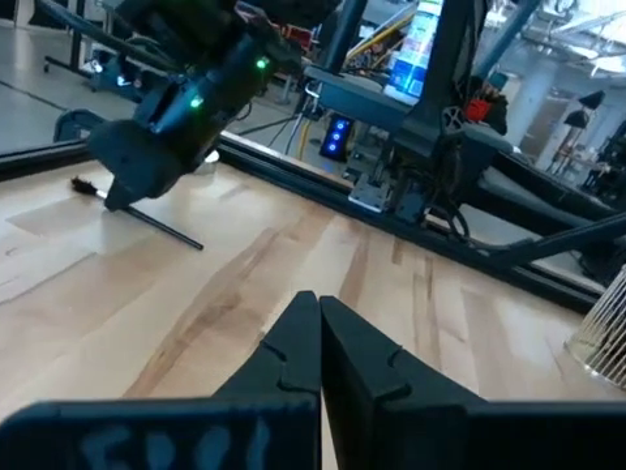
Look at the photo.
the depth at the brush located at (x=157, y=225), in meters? 0.387 meters
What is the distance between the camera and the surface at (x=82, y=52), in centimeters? 372.4 centimeters
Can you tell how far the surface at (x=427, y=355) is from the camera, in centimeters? 36.0 centimeters
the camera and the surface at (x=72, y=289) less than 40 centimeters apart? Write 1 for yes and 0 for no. 1
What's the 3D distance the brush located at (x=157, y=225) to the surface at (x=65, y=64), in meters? 4.402 meters
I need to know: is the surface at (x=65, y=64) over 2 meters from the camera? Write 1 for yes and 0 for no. 1
